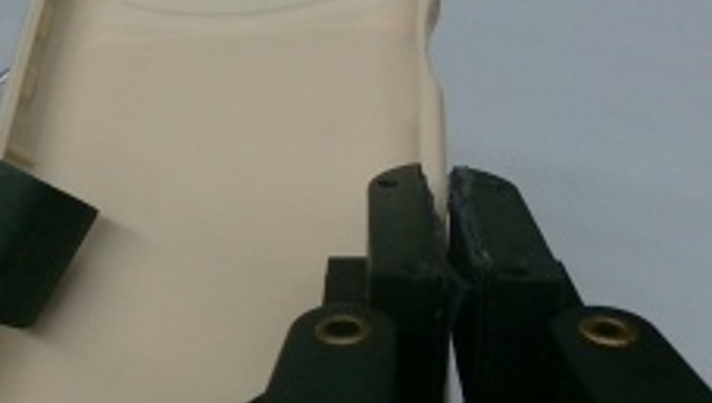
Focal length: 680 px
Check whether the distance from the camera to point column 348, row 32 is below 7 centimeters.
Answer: No.
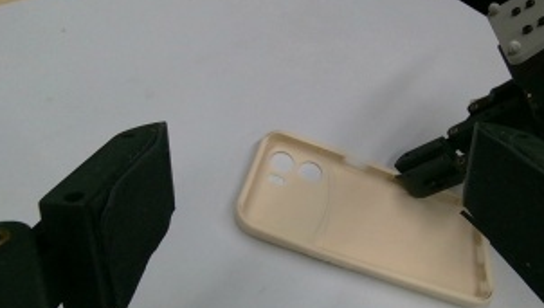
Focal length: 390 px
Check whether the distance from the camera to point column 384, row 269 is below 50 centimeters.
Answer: Yes.
